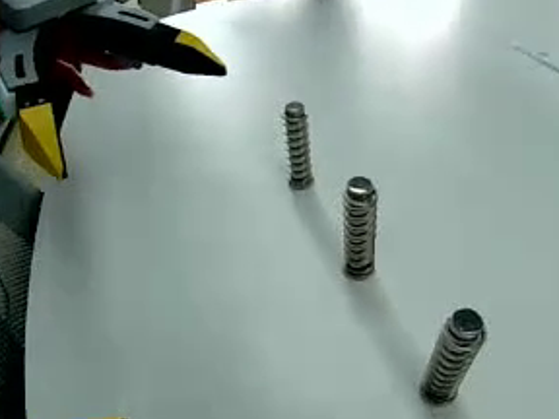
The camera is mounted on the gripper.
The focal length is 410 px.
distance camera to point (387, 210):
24.8cm
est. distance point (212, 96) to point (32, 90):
20.9cm
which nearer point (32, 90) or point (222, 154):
point (32, 90)
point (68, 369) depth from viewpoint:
19.0cm
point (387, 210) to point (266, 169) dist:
9.3cm
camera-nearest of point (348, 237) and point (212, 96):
point (348, 237)
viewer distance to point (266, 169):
29.3cm
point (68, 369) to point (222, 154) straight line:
19.1cm
